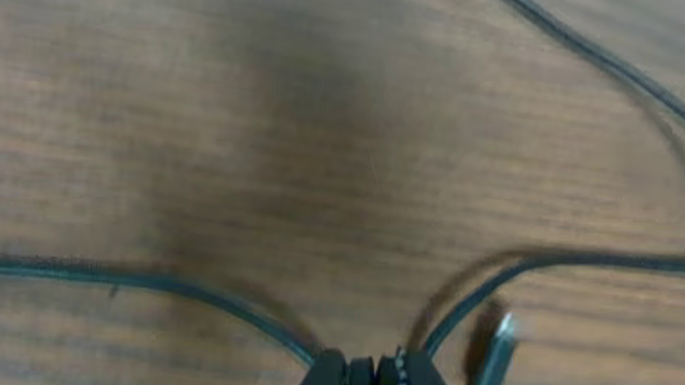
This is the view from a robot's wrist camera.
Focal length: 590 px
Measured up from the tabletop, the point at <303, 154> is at 0 mm.
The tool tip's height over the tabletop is 98 mm.
